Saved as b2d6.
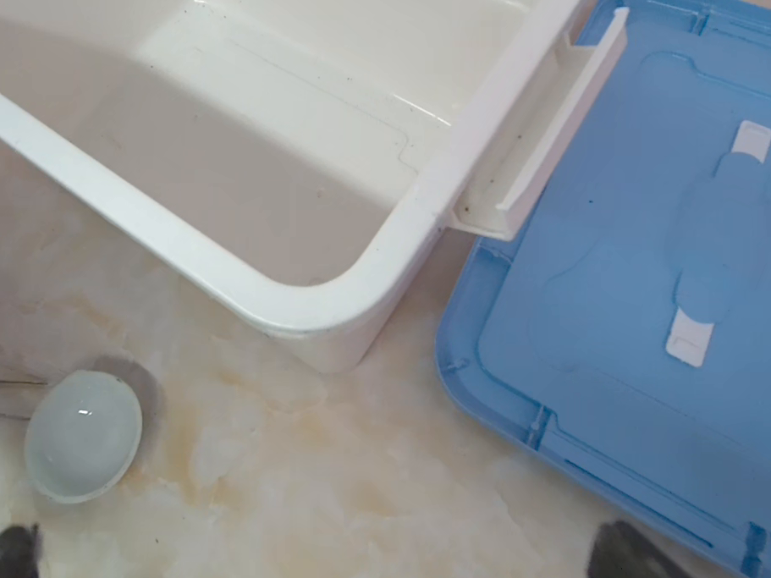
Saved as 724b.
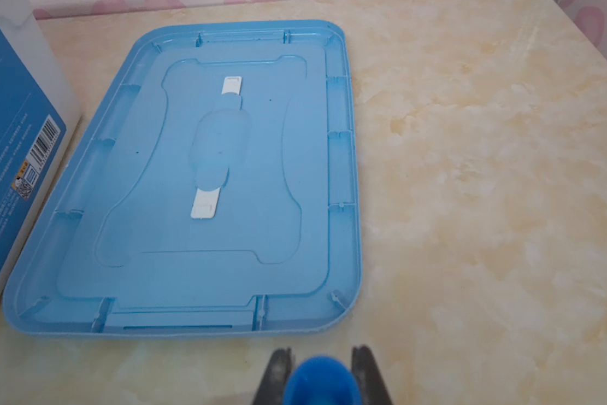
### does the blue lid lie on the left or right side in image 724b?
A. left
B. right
A. left

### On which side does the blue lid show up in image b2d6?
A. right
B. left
A. right

